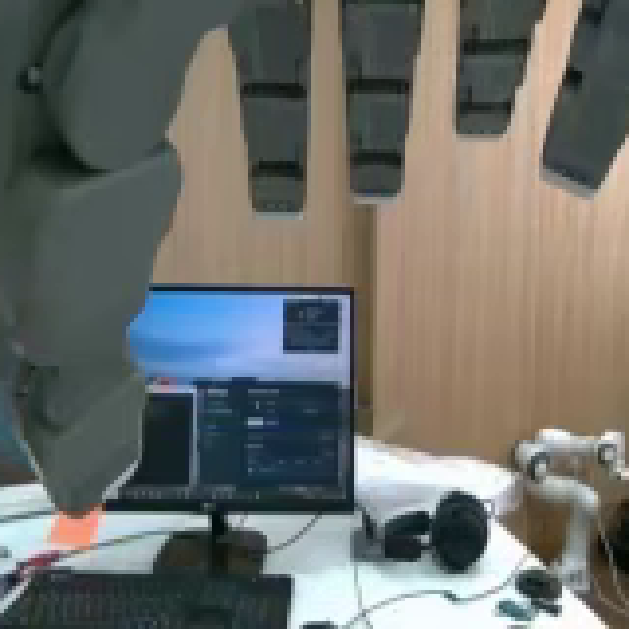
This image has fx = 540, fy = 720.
Tell me the distance from the camera to point <548, 430>. [metres] Roughly is fine. Format: JSON
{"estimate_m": 2.6}
Checking: how far is point <516, 233> from point <524, 457>? [metres] Roughly is fine. Format: JSON
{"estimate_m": 0.8}
Would you say point <151, 524> or point <273, 253> is farther from the camera? Format: JSON
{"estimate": "point <273, 253>"}
Let me know the depth of point <524, 457>. [metres] Roughly is fine. Format: JSON
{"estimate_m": 2.5}
What is the distance between the camera and point <516, 233>? [metres] Roughly is fine. Format: JSON
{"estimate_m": 2.7}
What distance is there between point <548, 430> and point <273, 253>? [metres] Roughly is fine. Format: JSON
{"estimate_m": 1.5}
What distance separates point <151, 524> from point <281, 273>? [metres] Roughly is fine. Format: JSON
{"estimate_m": 1.7}
Estimate the distance between the camera and point <312, 273>. [metres] Roughly is fine. Format: JSON
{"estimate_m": 2.8}
